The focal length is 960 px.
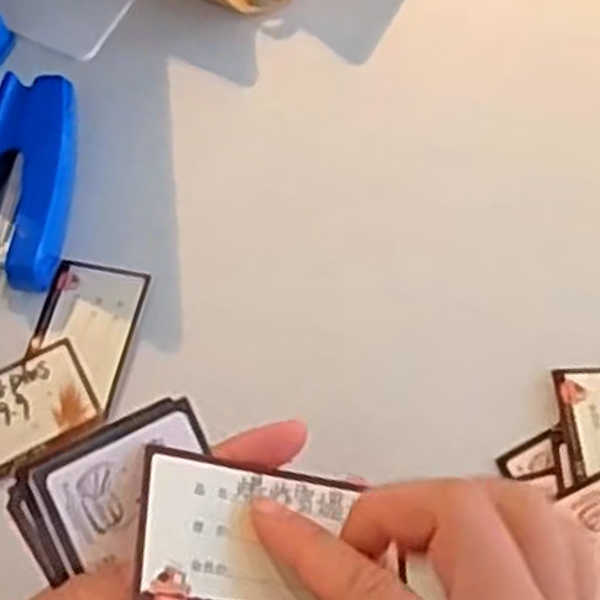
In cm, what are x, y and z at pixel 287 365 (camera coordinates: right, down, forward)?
(-0.7, 3.1, 47.1)

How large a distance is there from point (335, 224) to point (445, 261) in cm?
5.8

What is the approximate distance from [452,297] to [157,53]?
215 mm

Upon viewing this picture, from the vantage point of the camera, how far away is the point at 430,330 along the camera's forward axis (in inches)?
18.83

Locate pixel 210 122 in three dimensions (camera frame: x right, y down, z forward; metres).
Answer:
(-0.050, -0.098, 0.520)

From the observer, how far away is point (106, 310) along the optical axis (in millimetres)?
468

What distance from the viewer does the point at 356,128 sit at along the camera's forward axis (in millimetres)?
525

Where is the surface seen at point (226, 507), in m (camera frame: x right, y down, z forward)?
(-0.023, 0.063, 0.301)

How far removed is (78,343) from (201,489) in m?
0.184

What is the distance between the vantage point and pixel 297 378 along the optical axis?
46.8 cm

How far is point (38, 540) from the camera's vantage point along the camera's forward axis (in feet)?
0.955

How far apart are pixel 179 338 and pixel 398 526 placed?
0.210m

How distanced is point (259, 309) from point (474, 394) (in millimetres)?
110

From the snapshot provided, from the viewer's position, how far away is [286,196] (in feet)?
1.667

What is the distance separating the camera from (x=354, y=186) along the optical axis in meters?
0.512

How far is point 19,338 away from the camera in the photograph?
464 millimetres

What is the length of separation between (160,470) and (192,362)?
0.173 meters

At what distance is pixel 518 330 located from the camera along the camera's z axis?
1.553ft
